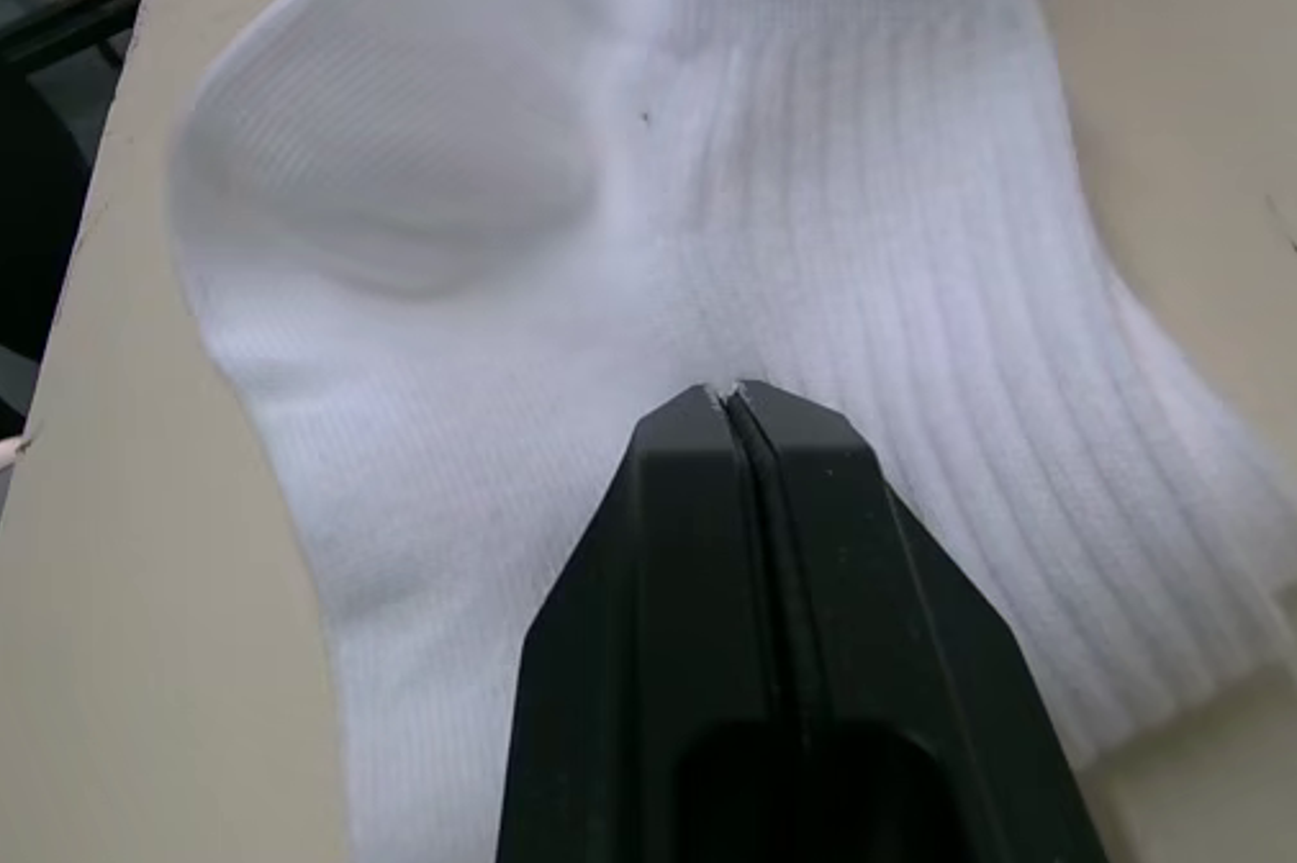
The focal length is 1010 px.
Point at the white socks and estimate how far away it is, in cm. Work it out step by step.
Pixel: (853, 211)
Edges: (259, 432), (1084, 196)
Apparent span = √((1084 − 259)² + (432 − 196)²) = 858 px
Real span ≈ 9.5 cm
Depth = focal length × real span ÷ apparent span = 1010 × 9.5 ÷ 858 = 11.2 cm
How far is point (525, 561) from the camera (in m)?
0.095
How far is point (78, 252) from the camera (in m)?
0.172
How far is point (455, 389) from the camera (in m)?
0.109
